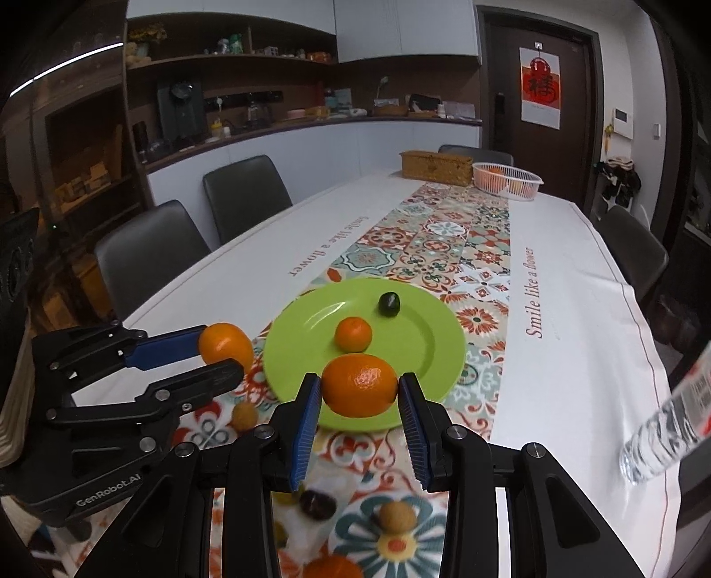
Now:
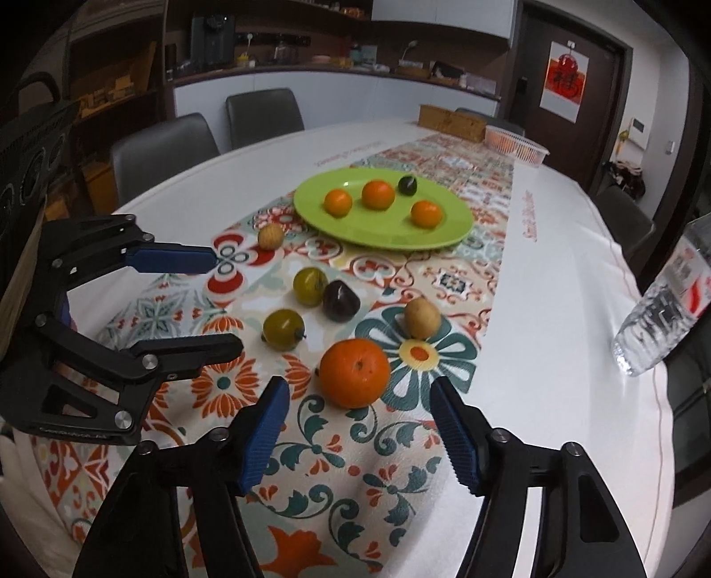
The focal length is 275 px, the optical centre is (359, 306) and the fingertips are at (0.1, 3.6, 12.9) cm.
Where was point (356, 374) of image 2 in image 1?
out of view
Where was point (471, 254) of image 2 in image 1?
[463, 395]
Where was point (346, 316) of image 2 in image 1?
[324, 519]
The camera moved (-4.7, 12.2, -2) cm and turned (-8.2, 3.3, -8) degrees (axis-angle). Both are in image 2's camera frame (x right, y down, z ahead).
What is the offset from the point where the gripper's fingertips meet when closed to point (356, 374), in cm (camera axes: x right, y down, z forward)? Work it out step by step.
Same point in image 1: out of view, so can't triangulate
Depth by eye ≈ 14.1 cm
Right of the camera = (x − centre x) × depth / focal length = (356 − 359) × 14.1 / 275 = -0.2 cm
Down from the camera = (y − centre y) × depth / focal length = (374 − 306) × 14.1 / 275 = 3.5 cm
Offset = (right, down, depth) − fingertips = (-0.2, 3.5, 14.1) − (0.1, 3.6, 12.9) = (-0.3, -0.1, 1.2) cm
If I closed now, would that point be between the fingertips? maybe
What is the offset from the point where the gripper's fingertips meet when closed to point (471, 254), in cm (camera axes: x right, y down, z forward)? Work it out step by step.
Same point in image 1: (463, 395)
Lens distortion: too large to triangulate
Depth by eye ≈ 28.2 cm
Right of the camera ≈ 12.4 cm
Down from the camera ≈ -5.8 cm
Offset = (right, down, depth) − fingertips = (12.4, -5.8, 28.2) − (0.1, 3.6, 12.9) = (12.3, -9.4, 15.3) cm
If I closed now, would that point be between the fingertips? no
